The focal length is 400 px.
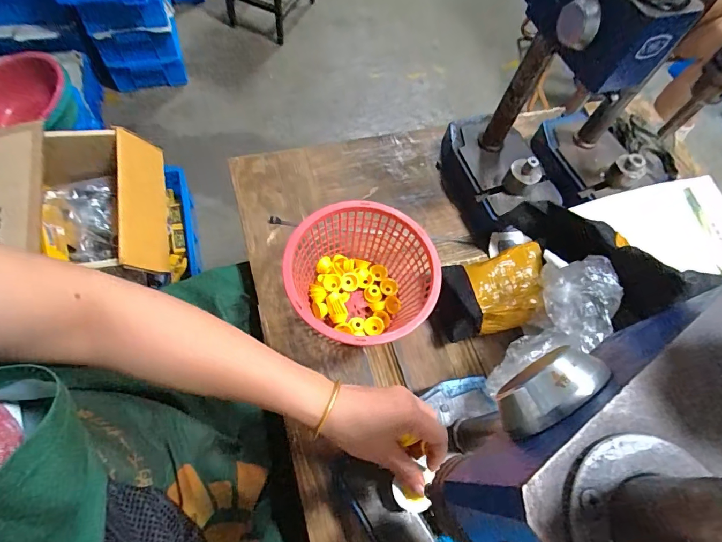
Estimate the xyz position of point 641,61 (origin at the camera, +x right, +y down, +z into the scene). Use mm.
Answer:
(269, -200, 383)

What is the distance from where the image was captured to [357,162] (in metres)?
0.637

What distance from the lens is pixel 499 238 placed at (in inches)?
23.25

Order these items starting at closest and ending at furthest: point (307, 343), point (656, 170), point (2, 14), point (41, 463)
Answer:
point (41, 463) < point (307, 343) < point (656, 170) < point (2, 14)

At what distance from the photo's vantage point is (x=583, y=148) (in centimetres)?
64.5

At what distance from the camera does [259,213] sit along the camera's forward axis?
566mm

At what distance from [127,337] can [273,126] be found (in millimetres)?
1254

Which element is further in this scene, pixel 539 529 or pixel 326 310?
pixel 326 310

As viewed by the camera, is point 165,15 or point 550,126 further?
point 165,15

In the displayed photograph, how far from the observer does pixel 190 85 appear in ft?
4.364

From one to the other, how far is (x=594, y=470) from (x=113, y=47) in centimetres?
149.0

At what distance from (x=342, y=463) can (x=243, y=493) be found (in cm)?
10.8

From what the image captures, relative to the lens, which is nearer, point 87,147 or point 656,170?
point 656,170

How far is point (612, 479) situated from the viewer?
4.69 inches

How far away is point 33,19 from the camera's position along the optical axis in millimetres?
1056

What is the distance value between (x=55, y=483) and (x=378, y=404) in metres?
0.231

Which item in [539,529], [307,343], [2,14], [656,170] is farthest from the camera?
[2,14]

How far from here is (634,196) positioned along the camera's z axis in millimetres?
613

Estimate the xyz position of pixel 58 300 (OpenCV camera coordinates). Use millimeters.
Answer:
(-210, 20, 277)

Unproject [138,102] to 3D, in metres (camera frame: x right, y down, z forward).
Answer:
(-0.715, -0.543, 1.284)

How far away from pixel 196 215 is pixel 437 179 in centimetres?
83.6

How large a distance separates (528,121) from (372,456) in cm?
65.4

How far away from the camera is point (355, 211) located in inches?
19.07
